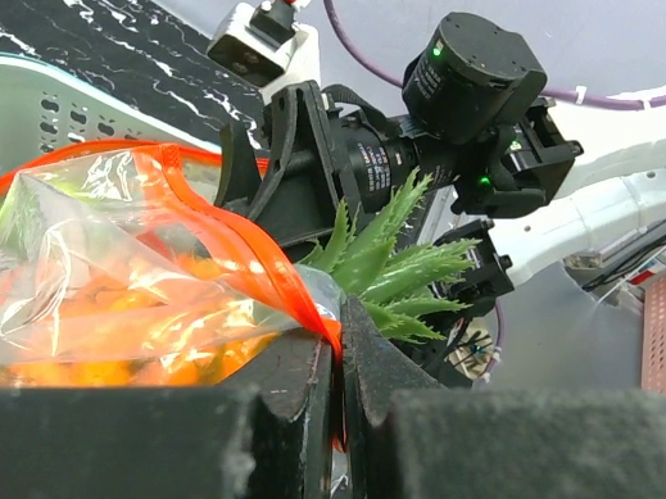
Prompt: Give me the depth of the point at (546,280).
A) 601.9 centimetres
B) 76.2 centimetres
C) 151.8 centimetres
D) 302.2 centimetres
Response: B)

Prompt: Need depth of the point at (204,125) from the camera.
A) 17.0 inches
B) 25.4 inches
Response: B)

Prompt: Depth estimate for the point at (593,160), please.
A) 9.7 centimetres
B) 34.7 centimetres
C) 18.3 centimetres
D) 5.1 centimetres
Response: B)

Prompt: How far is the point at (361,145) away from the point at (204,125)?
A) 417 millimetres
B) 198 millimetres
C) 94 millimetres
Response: A)

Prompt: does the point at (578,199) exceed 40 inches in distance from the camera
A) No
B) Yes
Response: A)

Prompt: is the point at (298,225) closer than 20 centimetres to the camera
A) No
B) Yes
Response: A)

